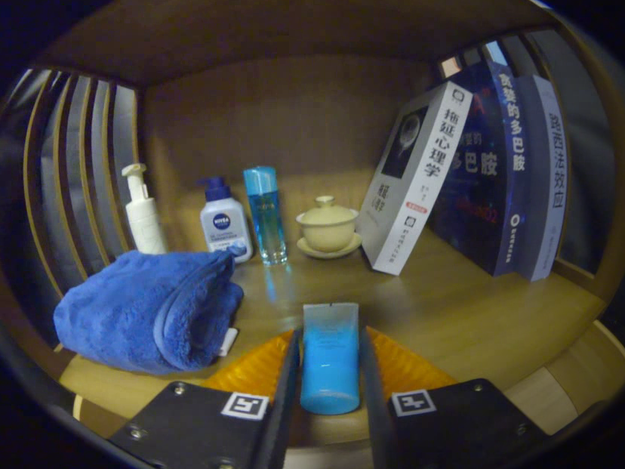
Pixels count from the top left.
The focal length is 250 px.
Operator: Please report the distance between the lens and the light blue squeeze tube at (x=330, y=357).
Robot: About 0.107 m.
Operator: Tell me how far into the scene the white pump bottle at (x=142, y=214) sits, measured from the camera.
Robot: The white pump bottle at (x=142, y=214) sits about 0.265 m away.
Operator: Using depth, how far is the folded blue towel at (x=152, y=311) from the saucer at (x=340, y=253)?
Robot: It's about 0.215 m.
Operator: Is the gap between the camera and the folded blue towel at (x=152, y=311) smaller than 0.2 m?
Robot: yes
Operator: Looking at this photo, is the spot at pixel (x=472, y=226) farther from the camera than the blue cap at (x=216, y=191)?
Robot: no
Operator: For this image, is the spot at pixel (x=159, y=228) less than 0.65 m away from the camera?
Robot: yes
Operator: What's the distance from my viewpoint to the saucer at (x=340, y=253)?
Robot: Roughly 0.287 m from the viewpoint.
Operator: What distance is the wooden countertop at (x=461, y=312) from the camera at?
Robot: Estimated at 0.156 m.
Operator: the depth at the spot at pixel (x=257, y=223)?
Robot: It's about 0.293 m away.
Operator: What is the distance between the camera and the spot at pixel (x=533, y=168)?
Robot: I'd estimate 0.156 m.
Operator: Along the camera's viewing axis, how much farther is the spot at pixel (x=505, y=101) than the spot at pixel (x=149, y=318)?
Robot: About 0.036 m further away.
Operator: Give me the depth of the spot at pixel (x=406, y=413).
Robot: 0.051 m from the camera.
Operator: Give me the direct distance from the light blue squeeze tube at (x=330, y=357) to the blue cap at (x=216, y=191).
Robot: About 0.260 m.
